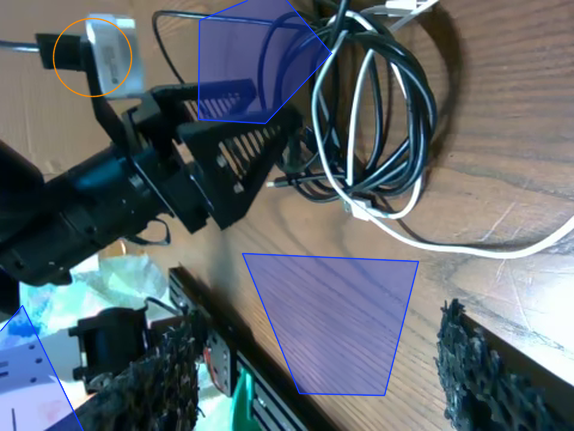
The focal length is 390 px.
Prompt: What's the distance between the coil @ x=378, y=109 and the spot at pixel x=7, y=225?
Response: 21.8 centimetres

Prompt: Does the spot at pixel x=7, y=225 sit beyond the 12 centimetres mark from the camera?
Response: yes

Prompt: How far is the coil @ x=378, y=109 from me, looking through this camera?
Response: 23.4 centimetres

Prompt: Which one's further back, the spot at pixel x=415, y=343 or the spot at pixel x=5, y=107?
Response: the spot at pixel x=5, y=107

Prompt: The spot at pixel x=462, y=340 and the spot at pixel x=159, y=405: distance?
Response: 6.5 centimetres

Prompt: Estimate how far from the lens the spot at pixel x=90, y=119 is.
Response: 88.9 centimetres

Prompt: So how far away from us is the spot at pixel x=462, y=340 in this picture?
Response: 8.3 centimetres

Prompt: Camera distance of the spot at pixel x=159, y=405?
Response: 8.0 centimetres

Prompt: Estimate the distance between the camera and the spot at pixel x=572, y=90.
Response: 14.6 centimetres

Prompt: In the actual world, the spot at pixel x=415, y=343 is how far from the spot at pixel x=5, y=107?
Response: 92.7 centimetres

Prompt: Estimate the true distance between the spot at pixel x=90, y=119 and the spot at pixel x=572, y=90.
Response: 94.3 centimetres

